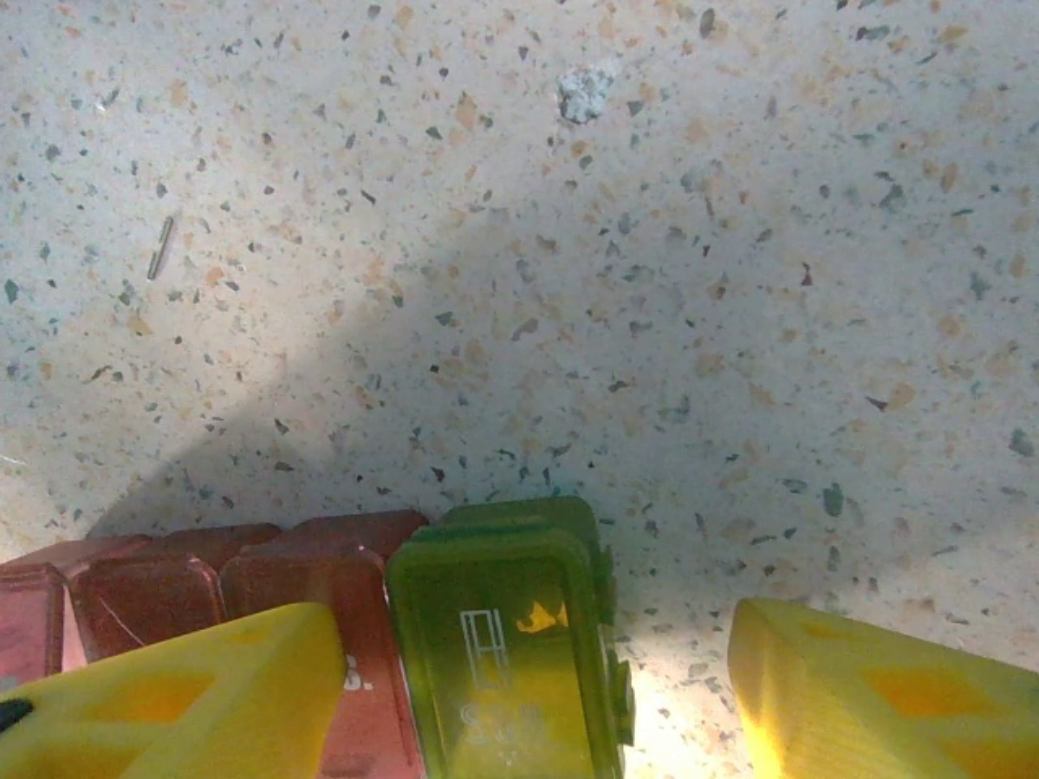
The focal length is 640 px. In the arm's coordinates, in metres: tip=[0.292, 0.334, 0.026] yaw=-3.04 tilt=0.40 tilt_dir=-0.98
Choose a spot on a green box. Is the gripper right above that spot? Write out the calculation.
Green box: at (507, 667)
Going straight down, the gripper lands at: (531, 632)
Offset right in the image ≈ -0.002 m
Offset up in the image ≈ -0.001 m
Image right, in the arm's axes = (cos(yaw), sin(yaw)) = (cos(-3.04), sin(-3.04)) = (-0.995, -0.101)
Image up, in the arm's axes = (-sin(yaw), cos(yaw)) = (0.101, -0.995)
Move = offset right × image right + offset up × image up = -0.002 × (-0.995, -0.101) + (-0.001) × (0.101, -0.995) = (0.002, 0.001) m
Goal = tip + move = (0.292, 0.334) + (0.002, 0.001) = (0.294, 0.335) m
Distance to move = √(0.002² + 0.001²) = 0.002 m
Lined up (within 0.02 m)? 0.002 < 0.02, so yes
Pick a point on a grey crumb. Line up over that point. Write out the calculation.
Grey crumb: at (585, 94)
Going straight down, the gripper lands at: (531, 632)
Offset right in the image ≈ 0.006 m
Offset up in the image ≈ 0.079 m
Image right, in the arm's axes = (cos(yaw), sin(yaw)) = (cos(-3.04), sin(-3.04)) = (-0.995, -0.101)
Image up, in the arm's axes = (-sin(yaw), cos(yaw)) = (0.101, -0.995)
Move = offset right × image right + offset up × image up = 0.006 × (-0.995, -0.101) + 0.079 × (0.101, -0.995) = (0.002, -0.079) m
Goal = tip + move = (0.292, 0.334) + (0.002, -0.079) = (0.294, 0.255) m
Distance to move = √(0.002² + (-0.079)²) = 0.079 m
Lined up before moving (within 0.02 m)? 0.079 ≥ 0.02, so no
